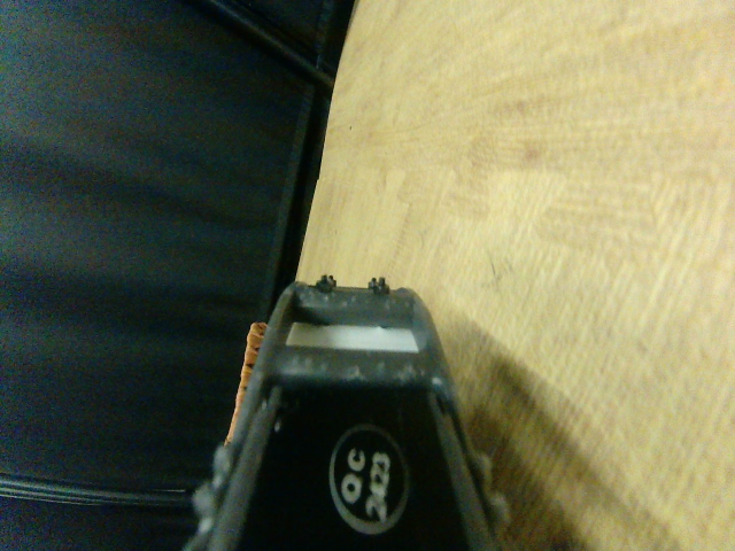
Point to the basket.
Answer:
(247, 367)

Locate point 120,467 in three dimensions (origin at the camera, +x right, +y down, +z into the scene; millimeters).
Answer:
(-312, 308, 534)

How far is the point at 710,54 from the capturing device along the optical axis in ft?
0.25

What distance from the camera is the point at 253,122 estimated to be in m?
0.56

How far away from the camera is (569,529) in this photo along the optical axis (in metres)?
0.08

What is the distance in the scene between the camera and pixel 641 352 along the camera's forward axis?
7.6cm

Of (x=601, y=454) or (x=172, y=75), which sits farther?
(x=172, y=75)

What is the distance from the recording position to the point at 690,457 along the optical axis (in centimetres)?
6.3

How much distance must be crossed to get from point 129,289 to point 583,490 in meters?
0.57

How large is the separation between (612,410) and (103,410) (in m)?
0.62

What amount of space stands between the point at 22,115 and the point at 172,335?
1.156 feet

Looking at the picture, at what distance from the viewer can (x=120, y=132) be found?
0.51 m

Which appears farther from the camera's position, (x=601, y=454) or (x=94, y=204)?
(x=94, y=204)

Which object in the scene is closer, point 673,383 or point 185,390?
point 673,383

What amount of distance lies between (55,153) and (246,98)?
0.27 meters

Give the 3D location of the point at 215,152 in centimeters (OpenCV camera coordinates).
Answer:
(-18.6, -15.5, 55.0)

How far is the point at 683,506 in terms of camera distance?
2.45 inches

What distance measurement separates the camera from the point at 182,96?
532 millimetres
